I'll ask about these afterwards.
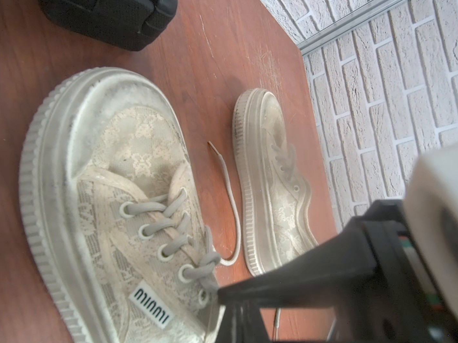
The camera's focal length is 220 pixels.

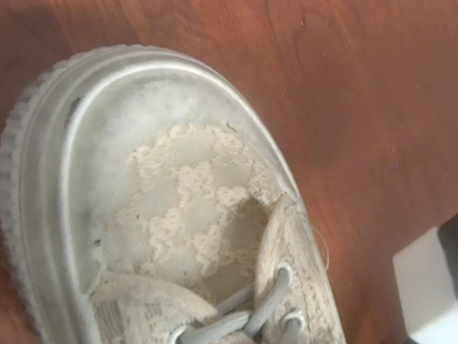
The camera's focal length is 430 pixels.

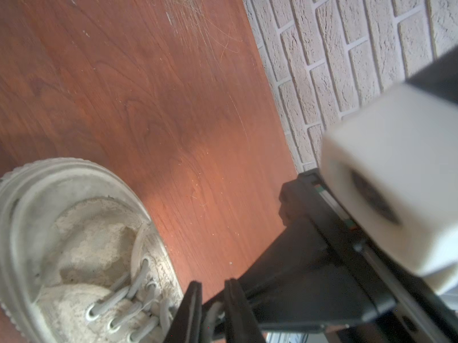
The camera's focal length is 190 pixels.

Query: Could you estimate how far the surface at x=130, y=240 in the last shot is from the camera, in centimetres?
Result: 13.3 centimeters
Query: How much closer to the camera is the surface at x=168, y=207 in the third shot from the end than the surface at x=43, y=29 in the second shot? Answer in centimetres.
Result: 4.8 centimeters
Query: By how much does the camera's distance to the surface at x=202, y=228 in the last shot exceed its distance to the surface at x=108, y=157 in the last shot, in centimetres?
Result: 8.2 centimeters
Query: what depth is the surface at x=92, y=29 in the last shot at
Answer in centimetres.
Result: 18.7 centimeters
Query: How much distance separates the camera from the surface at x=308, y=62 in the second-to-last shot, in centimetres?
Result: 24.0 centimeters
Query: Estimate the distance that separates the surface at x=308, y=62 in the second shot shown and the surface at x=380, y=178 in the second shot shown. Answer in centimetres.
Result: 7.8 centimeters
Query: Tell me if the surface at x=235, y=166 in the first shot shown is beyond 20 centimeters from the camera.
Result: yes
